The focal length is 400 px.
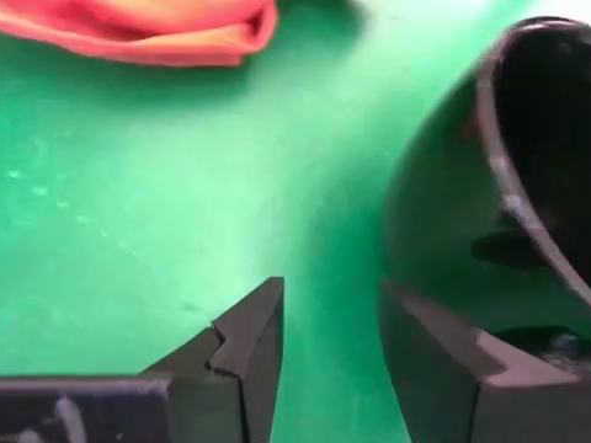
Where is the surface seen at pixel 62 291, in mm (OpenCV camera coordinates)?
(-81, 24, 138)

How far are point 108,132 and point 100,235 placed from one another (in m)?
0.046

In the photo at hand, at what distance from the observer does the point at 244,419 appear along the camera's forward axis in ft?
0.199

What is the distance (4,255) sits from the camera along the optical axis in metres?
0.135

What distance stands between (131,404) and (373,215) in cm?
17.4

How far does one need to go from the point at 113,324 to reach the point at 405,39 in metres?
0.244

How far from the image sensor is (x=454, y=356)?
0.211 feet

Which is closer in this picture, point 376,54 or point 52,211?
point 52,211

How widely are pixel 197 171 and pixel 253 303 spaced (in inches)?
4.00

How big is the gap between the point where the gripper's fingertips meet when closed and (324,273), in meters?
0.068

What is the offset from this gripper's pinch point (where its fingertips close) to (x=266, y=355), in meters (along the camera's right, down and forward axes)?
(-0.016, 0.006, -0.033)

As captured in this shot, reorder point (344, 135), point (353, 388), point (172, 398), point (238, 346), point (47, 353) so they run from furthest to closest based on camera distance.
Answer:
point (344, 135), point (353, 388), point (47, 353), point (238, 346), point (172, 398)

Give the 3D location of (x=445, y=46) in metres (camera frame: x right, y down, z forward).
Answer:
(0.105, -0.124, 0.280)

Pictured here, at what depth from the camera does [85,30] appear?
0.160 m

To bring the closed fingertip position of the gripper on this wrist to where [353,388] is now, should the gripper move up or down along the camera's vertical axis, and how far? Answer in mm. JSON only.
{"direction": "down", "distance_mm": 48}

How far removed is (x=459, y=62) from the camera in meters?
0.279

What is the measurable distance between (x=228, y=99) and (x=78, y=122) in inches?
2.65

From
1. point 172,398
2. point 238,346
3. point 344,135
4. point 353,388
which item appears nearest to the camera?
point 172,398

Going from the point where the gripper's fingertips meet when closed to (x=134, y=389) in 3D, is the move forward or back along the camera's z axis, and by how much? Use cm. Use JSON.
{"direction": "back", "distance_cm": 7.5}

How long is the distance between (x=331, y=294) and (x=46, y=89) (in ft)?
0.481

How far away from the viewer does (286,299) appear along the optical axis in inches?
6.56

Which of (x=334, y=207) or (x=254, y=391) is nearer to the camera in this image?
(x=254, y=391)

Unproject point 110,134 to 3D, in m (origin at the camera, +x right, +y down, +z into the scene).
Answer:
(-0.077, -0.036, 0.165)

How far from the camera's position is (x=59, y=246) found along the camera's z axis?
143 mm

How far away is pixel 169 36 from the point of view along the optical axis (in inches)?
6.29

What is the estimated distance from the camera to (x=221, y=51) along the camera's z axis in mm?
171

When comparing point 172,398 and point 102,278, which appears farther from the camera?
point 102,278
